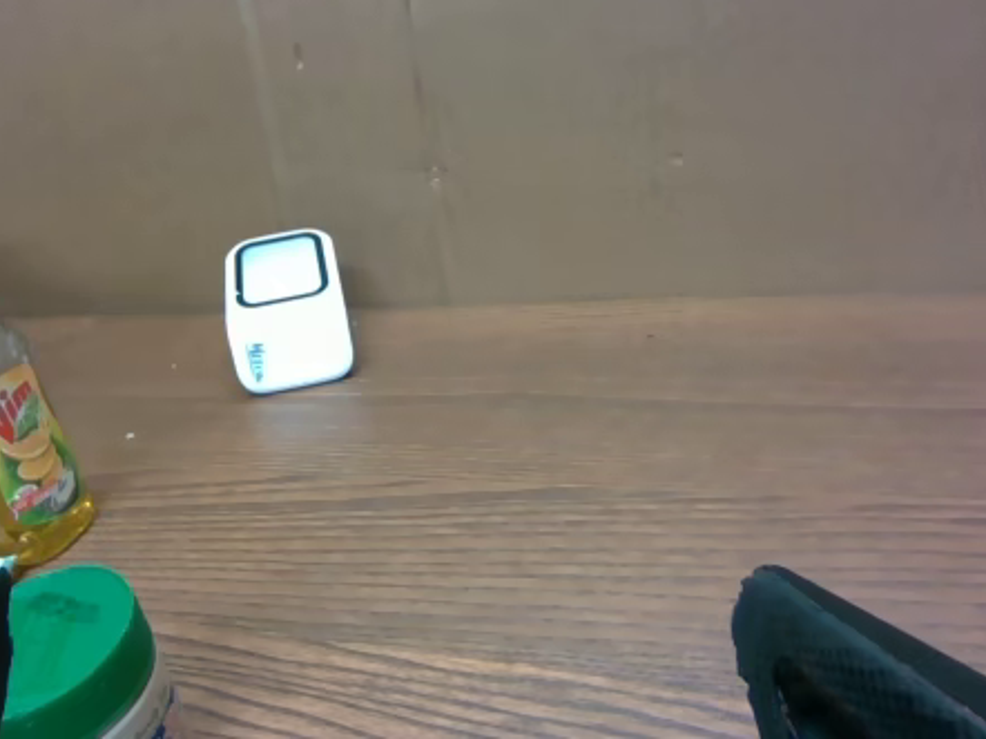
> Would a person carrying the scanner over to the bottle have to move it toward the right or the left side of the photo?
Left.
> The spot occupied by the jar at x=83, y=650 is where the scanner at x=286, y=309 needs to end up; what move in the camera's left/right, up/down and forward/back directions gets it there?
Left 0.9 inches; down 4.8 inches; back 12.0 inches.
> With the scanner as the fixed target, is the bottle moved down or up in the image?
Up.
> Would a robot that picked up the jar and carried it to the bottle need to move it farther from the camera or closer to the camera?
Farther.
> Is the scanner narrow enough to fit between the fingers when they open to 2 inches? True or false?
False.
